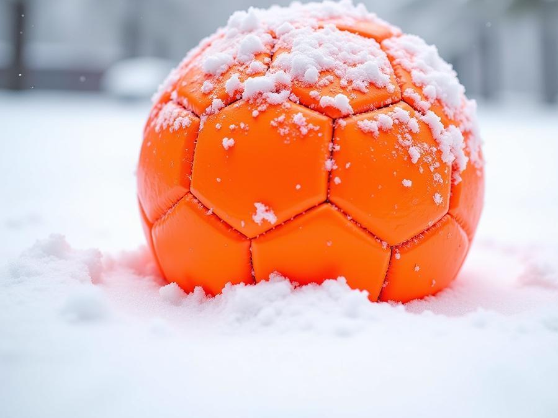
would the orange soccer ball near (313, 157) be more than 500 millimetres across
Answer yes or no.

No

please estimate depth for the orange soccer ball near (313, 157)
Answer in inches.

17.4 inches

